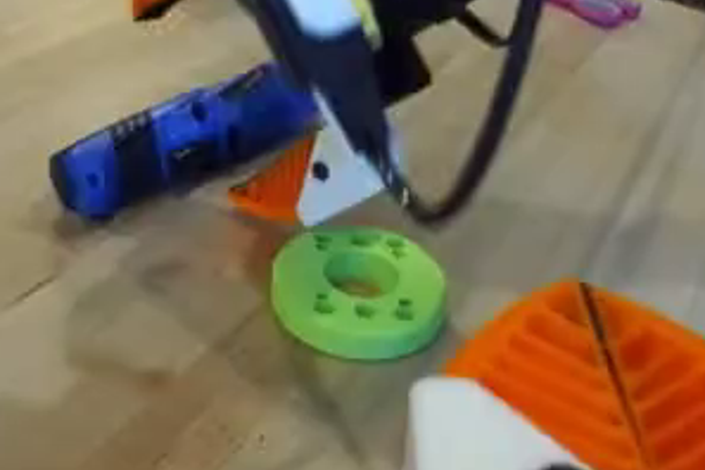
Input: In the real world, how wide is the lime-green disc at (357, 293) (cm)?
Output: About 9 cm
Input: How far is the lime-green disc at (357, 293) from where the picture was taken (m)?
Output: About 0.44 m
